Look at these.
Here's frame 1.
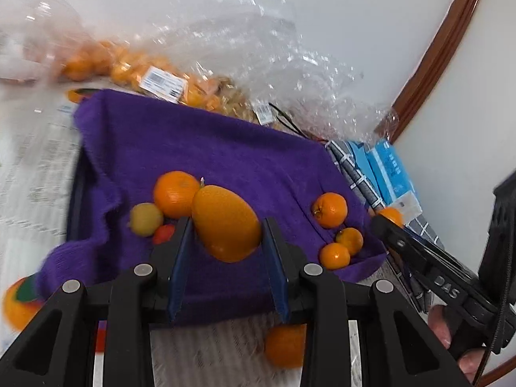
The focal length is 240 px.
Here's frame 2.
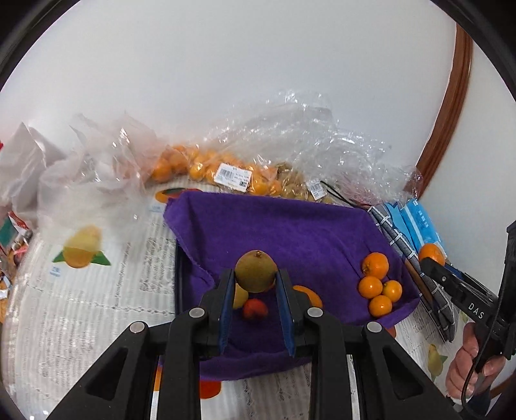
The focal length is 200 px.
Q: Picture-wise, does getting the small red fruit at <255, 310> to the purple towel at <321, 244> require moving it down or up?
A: Up
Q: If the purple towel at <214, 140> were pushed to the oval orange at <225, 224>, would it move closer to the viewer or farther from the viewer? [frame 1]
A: Closer
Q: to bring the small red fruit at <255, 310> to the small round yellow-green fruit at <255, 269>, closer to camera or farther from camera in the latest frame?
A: Closer
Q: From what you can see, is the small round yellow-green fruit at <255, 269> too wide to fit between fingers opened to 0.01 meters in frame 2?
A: Yes
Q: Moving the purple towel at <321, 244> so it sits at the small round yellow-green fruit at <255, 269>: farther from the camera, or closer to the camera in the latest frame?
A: Closer
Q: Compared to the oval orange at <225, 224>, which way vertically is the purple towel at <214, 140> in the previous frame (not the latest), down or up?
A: Up
